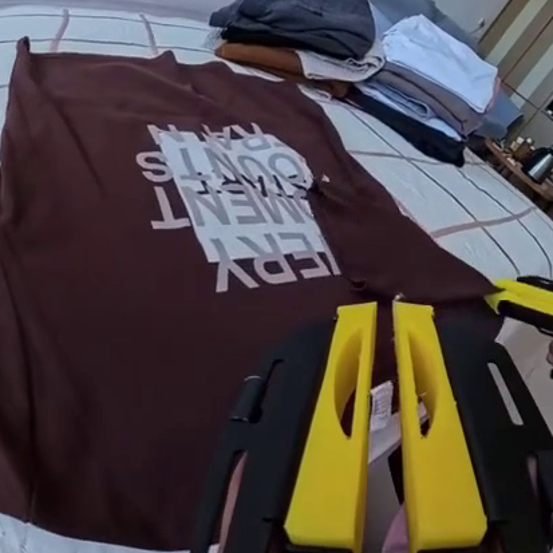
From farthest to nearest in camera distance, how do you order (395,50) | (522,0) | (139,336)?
(522,0)
(395,50)
(139,336)

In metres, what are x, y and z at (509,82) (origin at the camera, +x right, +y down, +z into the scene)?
(2.261, -2.096, 3.093)

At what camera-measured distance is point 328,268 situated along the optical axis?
334 mm

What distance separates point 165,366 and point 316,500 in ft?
0.572

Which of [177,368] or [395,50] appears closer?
[177,368]

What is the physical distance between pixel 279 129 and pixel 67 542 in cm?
49.3

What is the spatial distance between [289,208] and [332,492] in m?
0.333

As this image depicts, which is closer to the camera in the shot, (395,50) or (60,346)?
(60,346)

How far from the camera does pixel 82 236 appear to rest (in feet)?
0.852

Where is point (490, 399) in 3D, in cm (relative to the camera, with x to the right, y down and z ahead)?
(4.9, 2.9, 7.4)

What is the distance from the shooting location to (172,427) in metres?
0.199

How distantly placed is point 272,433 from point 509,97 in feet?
14.068

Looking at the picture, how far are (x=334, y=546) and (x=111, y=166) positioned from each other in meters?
0.349

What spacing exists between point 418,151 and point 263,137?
42.8 centimetres

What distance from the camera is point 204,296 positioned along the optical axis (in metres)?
0.265

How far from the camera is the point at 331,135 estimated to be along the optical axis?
53.6cm

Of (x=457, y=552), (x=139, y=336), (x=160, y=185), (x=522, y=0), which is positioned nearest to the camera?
(x=457, y=552)

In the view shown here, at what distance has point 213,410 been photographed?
215 millimetres

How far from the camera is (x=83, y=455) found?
0.547 feet

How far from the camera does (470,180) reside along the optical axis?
733 millimetres

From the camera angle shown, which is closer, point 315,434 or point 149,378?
point 315,434

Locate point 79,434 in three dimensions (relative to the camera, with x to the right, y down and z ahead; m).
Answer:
(-0.105, 0.076, 0.173)

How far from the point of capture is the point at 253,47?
0.681 meters
